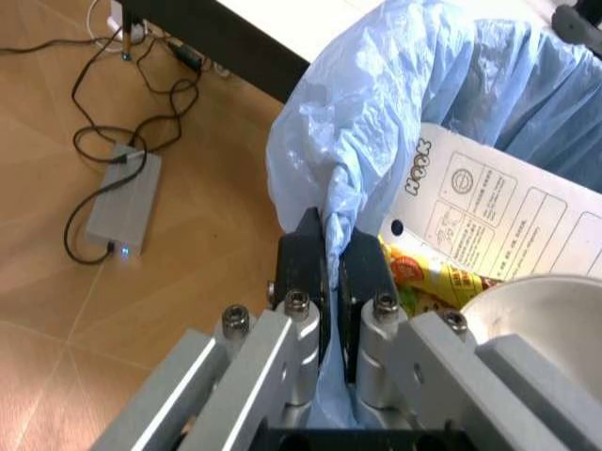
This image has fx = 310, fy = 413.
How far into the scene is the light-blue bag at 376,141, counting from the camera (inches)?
4.2 in
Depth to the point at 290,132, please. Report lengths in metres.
0.121 m
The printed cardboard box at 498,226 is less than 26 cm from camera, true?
yes
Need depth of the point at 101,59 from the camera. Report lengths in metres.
1.096 m
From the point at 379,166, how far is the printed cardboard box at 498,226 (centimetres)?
8.8 cm
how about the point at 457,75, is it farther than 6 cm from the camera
yes
